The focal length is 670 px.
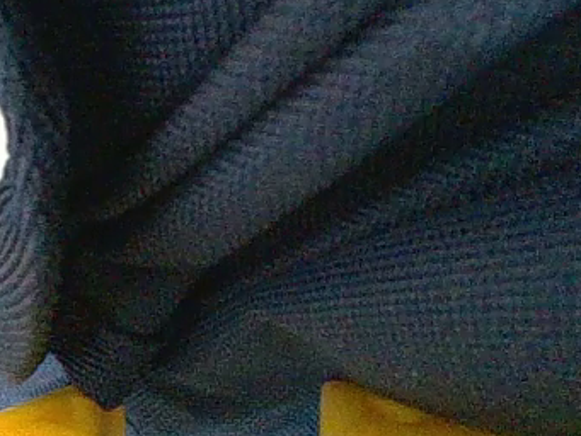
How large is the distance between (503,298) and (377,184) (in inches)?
0.57

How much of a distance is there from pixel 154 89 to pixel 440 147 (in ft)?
0.082

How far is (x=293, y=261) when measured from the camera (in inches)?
2.74

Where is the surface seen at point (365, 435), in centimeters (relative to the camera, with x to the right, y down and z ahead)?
(0.8, 2.4, 7.6)

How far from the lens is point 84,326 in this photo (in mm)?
81

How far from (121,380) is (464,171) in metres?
0.050

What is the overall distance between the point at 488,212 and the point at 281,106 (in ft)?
0.062

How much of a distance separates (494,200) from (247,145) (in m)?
0.020

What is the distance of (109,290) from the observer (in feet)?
0.251

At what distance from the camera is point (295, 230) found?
0.068m

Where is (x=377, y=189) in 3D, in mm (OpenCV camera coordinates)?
(8, -3, 62)

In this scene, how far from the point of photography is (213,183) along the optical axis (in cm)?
6.0

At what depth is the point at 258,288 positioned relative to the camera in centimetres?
7.4

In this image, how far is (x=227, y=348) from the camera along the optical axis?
0.264 feet

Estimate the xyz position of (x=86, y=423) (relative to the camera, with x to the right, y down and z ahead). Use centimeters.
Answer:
(-2.3, 2.3, 7.6)

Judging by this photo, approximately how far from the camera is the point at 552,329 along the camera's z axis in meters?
0.053

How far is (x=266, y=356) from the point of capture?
82 mm

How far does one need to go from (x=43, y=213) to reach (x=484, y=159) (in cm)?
3.8
